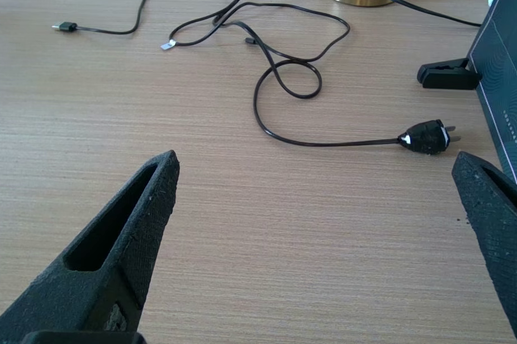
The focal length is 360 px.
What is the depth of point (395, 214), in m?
0.308
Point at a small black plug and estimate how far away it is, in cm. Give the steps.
Position in the image: (427, 139)
Edges: (423, 122), (434, 153)
Apparent size = √((434 − 423)² + (153 − 122)²) = 33 px
Physical size ≈ 3.1 cm
Distance from the camera = focal length × physical size / apparent size = 360 × 3.1 / 33 = 33.8 cm
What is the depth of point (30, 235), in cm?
29.3
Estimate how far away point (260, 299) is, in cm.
26.5
